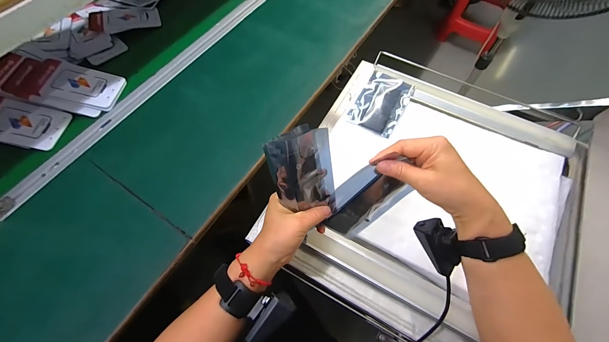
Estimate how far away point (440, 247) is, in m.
0.31
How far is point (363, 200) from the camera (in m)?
0.36
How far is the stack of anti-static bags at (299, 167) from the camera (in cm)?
33.1
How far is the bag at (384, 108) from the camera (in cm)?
55.0
